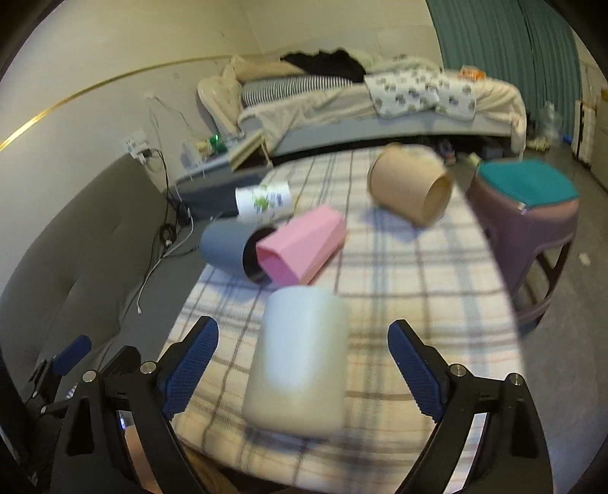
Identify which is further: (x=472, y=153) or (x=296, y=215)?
(x=472, y=153)

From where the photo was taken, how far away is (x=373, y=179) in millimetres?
282

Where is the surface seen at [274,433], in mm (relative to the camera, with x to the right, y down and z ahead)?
(-25, 147, 152)

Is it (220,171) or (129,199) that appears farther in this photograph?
(220,171)

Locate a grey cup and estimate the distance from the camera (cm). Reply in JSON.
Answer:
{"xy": [228, 247], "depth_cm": 25.5}

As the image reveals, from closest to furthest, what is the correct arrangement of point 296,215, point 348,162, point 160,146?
1. point 296,215
2. point 348,162
3. point 160,146

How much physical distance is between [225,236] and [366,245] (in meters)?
0.169

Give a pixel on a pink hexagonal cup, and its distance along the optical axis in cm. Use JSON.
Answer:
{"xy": [304, 247], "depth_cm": 23.4}

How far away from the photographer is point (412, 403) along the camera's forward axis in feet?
0.460

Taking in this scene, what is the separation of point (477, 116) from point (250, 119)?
57.53 inches

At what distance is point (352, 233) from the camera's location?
302 millimetres

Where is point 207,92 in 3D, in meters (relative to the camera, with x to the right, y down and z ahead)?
(-0.639, -1.076, 1.175)

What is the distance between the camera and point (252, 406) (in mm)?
119

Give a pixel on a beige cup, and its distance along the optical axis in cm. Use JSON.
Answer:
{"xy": [410, 186], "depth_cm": 24.0}

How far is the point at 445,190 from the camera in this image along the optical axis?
0.252 m

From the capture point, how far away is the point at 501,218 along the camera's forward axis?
34.0cm

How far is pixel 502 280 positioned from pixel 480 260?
37 mm

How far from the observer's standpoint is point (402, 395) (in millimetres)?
148

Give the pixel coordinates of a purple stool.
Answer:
[532, 228]

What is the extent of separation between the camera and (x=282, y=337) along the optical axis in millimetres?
146

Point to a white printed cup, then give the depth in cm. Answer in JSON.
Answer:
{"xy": [264, 201], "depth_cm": 33.8}

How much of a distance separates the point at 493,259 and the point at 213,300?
1.140ft
